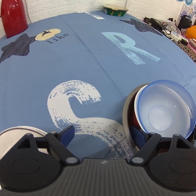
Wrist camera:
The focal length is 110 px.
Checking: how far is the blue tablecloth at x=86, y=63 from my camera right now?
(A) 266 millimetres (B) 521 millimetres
A

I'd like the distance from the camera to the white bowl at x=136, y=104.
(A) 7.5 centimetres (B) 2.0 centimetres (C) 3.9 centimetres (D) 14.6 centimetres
D

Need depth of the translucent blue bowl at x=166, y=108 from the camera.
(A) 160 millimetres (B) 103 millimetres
A

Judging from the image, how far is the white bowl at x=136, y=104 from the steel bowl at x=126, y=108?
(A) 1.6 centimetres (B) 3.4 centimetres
A

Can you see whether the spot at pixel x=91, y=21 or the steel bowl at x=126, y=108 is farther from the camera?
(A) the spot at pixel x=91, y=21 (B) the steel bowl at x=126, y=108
A

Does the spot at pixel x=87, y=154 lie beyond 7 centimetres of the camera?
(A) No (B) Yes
B

